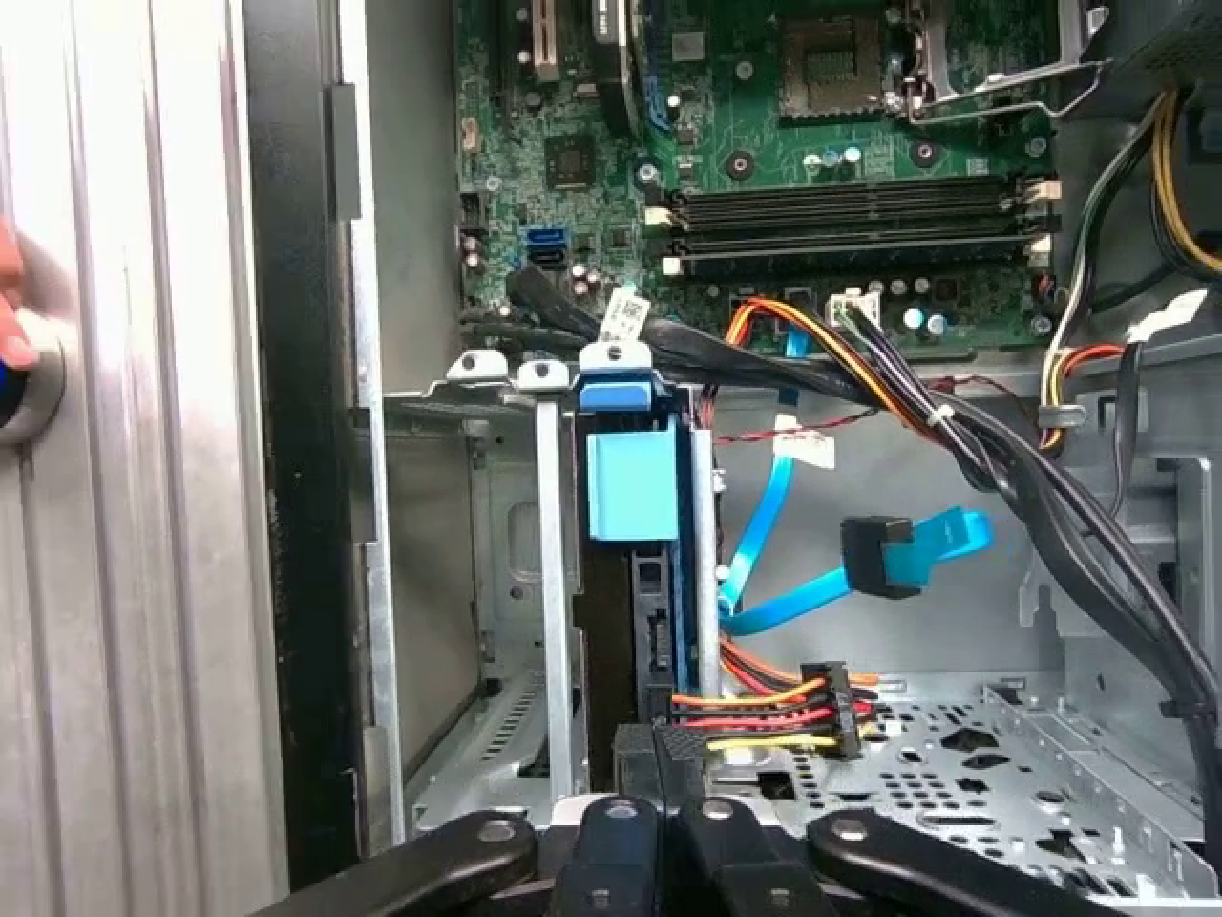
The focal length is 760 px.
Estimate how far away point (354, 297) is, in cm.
17.8
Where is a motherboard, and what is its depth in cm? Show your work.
Position in the image: (701, 153)
Endpoints: (459, 179), (1053, 179)
Apparent span = 1053 − 459 = 594 px
Physical span ≈ 24.1 cm
Distance from the camera = focal length × physical span / apparent span = 760 × 24.1 / 594 = 30.8 cm
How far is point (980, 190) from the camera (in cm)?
30.0
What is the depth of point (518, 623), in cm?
34.6
